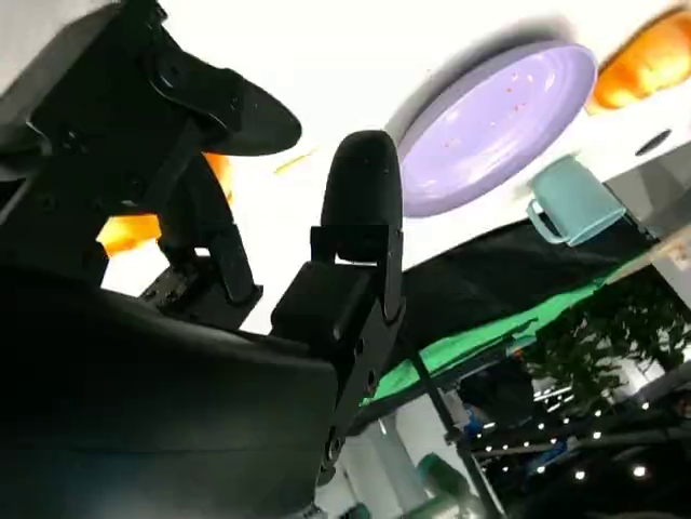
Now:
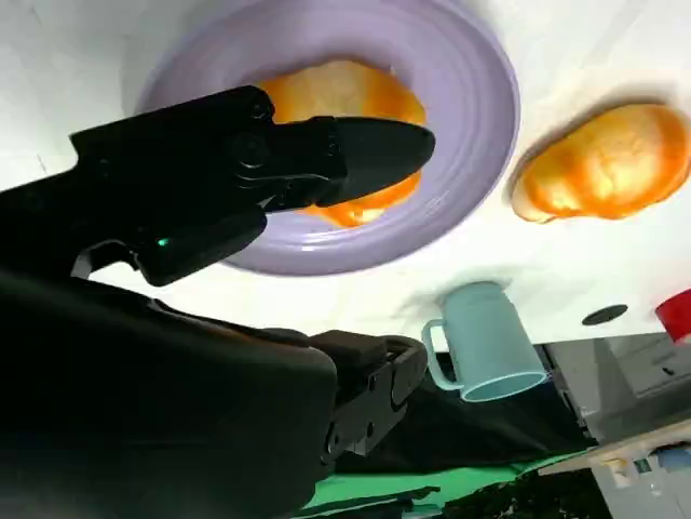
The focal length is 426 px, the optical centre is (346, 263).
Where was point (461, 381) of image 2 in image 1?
[566, 235]
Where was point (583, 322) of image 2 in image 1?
[637, 154]
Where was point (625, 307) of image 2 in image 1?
[669, 131]
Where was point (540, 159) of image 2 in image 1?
[603, 79]
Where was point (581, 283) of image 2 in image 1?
[632, 130]
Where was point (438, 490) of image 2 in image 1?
[537, 319]
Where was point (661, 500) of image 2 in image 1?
out of view
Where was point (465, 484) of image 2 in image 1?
[557, 309]
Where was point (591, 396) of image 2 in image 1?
[642, 203]
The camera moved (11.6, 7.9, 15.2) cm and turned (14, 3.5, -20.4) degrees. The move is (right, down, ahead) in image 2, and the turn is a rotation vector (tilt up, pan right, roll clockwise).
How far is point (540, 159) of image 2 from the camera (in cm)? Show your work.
Match in image 1: (603, 79)
Lens distortion: small
Without the rotation = (603, 79) rotated by (-14, -3.5, 20.4) degrees = (585, 281)
Disparity in y = 281 - 159 = 122 px
Pixels from centre = 281 - 263 = 18 px
Depth = (focal length * move down - pixels from centre * move ahead) / disparity = (426 * 7.9 - 18 * 15.2) / 122 = (3365.4 - 273.6) / 122 = 3091.8 / 122 = 25.3 cm
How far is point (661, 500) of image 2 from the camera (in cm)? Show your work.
Match in image 1: out of view, so can't triangulate
Depth: about 180.3 cm
